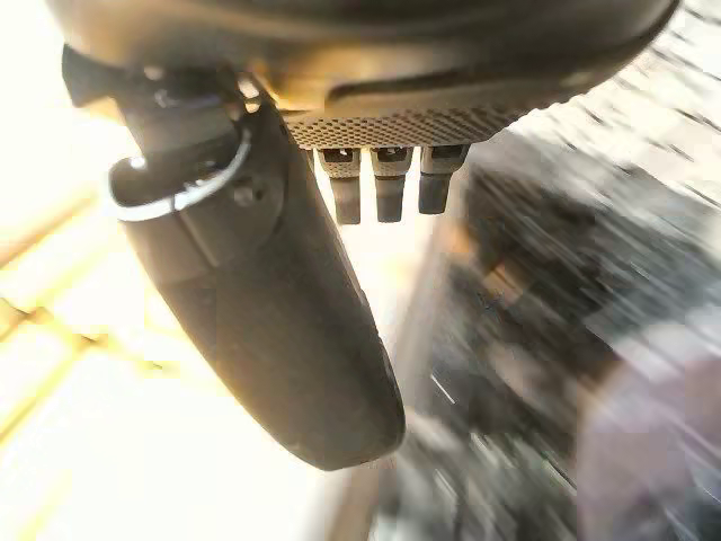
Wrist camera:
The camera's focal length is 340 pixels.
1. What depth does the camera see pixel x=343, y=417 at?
Around 7.7 centimeters.
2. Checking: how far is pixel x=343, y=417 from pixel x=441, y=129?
Around 6.8 centimeters.
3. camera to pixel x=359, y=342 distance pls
Around 7.3 centimeters.
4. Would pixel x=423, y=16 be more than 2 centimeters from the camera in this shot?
Yes.
